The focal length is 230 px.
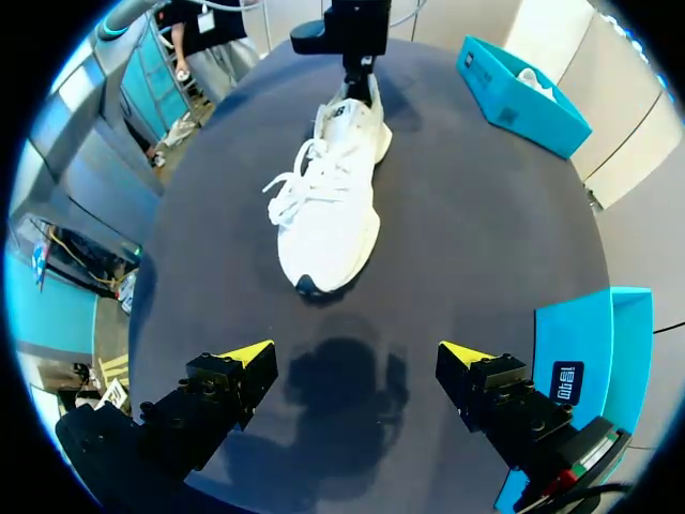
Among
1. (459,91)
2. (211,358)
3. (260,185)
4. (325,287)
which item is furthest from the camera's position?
(459,91)

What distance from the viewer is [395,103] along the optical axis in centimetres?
37.0

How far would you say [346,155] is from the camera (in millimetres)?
219

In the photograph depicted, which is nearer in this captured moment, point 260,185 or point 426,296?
point 426,296

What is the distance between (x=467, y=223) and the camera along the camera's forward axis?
0.949ft

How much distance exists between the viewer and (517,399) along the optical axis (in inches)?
1.96

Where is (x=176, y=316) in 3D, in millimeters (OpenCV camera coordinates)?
(-255, 75, 235)

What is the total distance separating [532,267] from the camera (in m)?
0.273

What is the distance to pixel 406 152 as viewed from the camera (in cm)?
32.4

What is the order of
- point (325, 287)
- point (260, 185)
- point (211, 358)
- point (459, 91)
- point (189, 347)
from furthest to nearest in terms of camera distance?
point (459, 91) > point (260, 185) > point (189, 347) > point (325, 287) > point (211, 358)

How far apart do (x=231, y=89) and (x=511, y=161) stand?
700 millimetres

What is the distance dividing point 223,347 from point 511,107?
669mm

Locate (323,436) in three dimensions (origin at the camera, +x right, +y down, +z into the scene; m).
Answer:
(-0.039, 0.201, 0.204)

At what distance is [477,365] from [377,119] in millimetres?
277

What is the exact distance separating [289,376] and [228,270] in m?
0.153

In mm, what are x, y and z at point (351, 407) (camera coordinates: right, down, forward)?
(-6, 162, 217)

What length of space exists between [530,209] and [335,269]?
0.358 m

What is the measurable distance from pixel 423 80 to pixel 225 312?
0.644 m

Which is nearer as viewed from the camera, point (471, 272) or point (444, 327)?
point (444, 327)

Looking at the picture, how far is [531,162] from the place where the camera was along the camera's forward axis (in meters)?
0.347

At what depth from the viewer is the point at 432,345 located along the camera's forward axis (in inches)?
9.45

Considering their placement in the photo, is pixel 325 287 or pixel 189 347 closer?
pixel 325 287

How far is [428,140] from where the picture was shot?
0.336 meters
